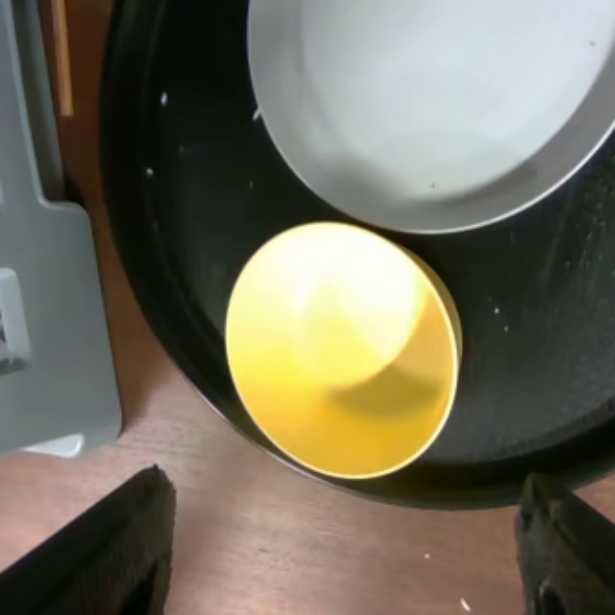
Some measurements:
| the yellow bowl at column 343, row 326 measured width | 11.5 centimetres |
